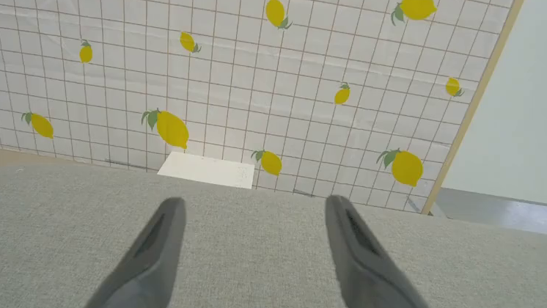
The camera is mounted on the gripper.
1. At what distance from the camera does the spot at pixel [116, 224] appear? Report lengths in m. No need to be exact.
Close to 0.31 m.
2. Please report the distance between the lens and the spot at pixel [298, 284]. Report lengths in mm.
275 mm, roughly.
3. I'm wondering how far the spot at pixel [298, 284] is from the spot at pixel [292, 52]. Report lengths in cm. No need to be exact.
Estimated: 64 cm.
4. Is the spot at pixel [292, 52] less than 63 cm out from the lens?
No
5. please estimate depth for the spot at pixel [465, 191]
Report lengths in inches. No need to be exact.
Looks like 47 in.
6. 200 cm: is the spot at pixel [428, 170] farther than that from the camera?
No
